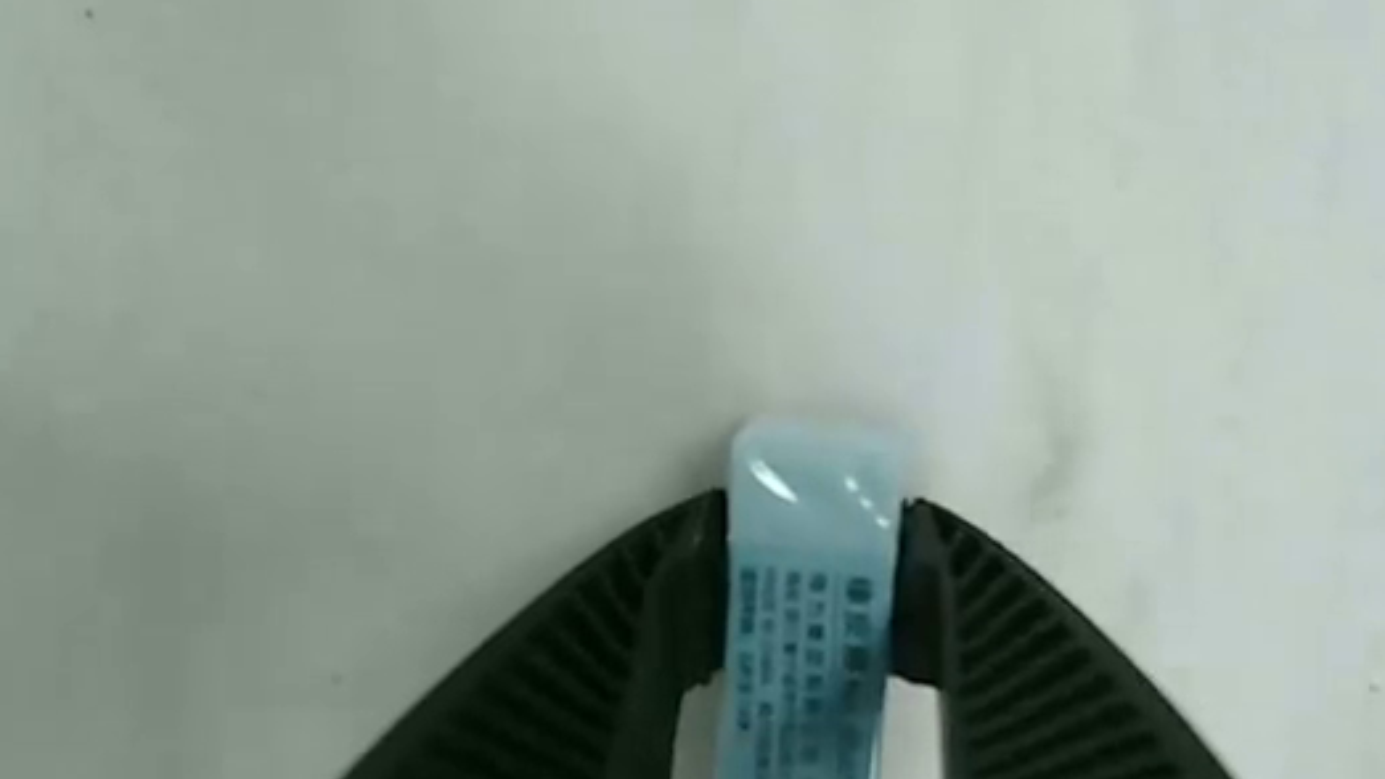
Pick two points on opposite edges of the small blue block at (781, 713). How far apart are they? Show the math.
True size ≈ 1.8 cm
Edge pixels: (724, 711), (883, 718)
Size in the image = √((883 - 724)² + (718 - 711)²) = 159 px
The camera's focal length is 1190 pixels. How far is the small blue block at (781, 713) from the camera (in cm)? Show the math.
Distance from the camera = focal length × true size / size in the image = 1190 × 1.8 / 159 = 13.5 cm
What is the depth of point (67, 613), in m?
0.153
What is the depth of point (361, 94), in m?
0.140
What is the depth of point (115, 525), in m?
0.151
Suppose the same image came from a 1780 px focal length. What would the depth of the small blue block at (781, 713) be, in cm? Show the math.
Distance from the camera = focal length × true size / size in the image = 1780 × 1.8 / 159 = 20.2 cm
